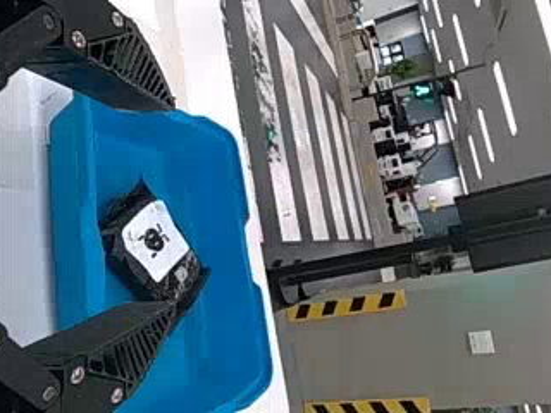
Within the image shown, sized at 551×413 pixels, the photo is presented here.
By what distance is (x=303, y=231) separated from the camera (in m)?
3.217

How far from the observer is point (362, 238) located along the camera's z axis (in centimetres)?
565.5

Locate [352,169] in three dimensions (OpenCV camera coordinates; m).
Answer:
(1.260, -0.606, 6.021)

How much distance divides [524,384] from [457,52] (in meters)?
6.498

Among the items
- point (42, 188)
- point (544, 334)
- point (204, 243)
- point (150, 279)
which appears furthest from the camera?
point (544, 334)

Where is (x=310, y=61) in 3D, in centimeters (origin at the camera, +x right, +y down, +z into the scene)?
(47.7, -193.4, 491.9)

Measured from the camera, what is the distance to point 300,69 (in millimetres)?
4346

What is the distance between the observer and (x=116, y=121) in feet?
1.255

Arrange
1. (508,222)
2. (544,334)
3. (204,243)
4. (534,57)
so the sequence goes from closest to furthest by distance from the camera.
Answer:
1. (204,243)
2. (508,222)
3. (544,334)
4. (534,57)

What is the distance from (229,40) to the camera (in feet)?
8.667

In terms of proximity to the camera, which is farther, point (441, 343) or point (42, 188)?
point (441, 343)

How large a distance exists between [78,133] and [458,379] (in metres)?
2.419

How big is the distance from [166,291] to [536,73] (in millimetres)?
5528

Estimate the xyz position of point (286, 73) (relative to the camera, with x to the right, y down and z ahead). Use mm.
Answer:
(118, -1317, 3675)

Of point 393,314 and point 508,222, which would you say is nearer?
point 508,222

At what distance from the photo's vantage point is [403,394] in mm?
2205

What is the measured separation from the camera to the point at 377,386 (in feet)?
7.455

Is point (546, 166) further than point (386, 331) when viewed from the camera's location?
Yes

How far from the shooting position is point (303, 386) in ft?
8.082

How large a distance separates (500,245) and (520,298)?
0.771m

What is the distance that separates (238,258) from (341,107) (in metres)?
6.417

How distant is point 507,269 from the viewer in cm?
213.8

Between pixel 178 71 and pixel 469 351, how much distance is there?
7.360 ft
